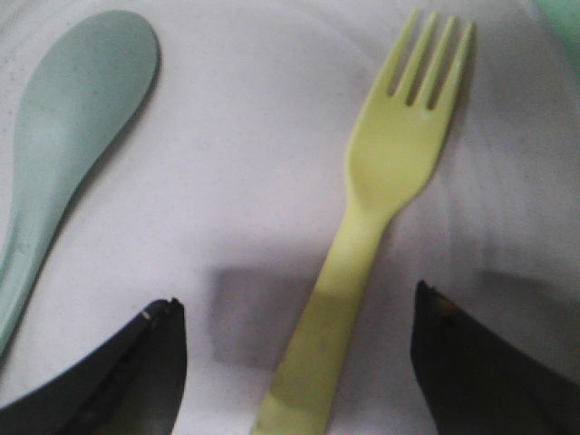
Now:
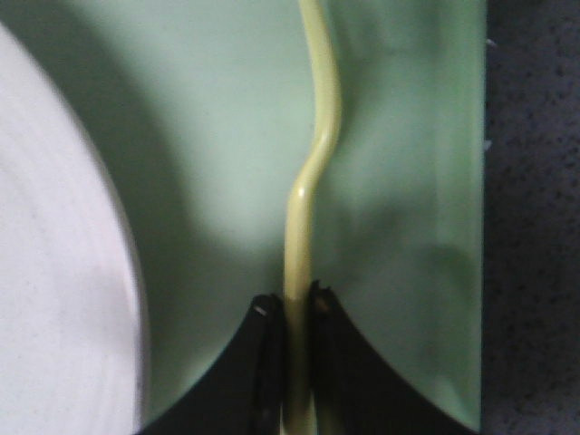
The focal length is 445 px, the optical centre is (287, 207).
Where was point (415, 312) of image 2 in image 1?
out of view
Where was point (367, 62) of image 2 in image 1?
out of view
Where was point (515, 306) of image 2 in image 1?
out of view
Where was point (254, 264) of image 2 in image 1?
out of view
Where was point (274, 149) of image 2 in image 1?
out of view
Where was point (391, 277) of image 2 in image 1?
out of view
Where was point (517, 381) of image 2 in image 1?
out of view
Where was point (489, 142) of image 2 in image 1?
out of view
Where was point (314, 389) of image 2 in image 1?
on the gripper
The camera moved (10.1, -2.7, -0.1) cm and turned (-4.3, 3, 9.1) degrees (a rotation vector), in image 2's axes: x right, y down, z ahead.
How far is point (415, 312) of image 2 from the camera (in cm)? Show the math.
In image 1: out of view, so can't triangulate
Depth by eye ≈ 13.2 cm
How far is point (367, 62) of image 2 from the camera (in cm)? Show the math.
In image 1: out of view, so can't triangulate
Depth by eye ≈ 12.8 cm
